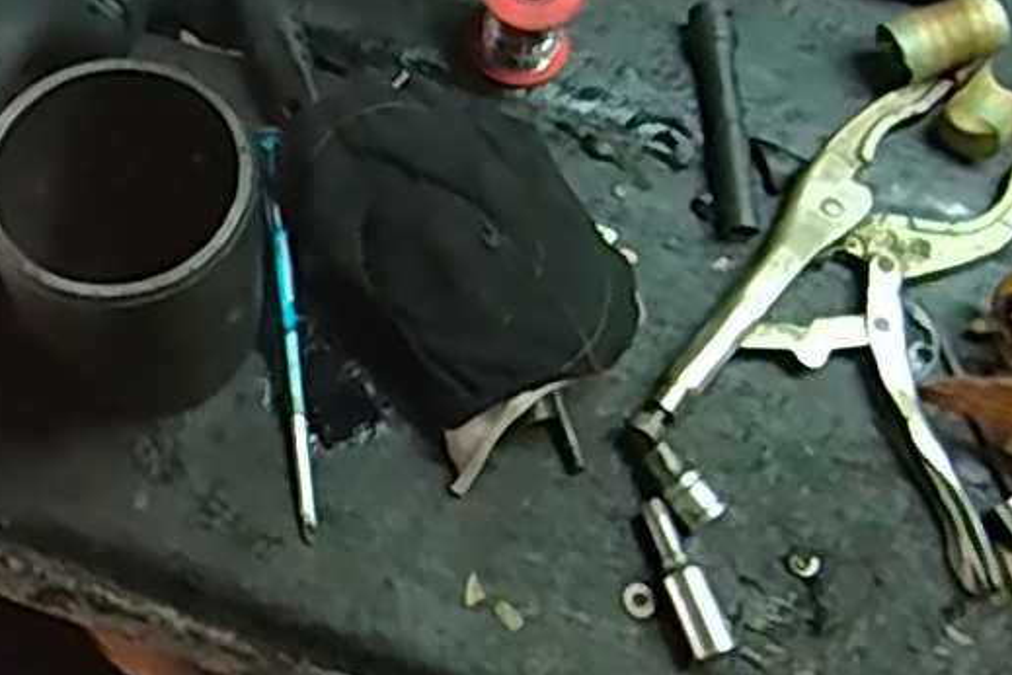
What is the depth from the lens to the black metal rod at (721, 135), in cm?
64.6
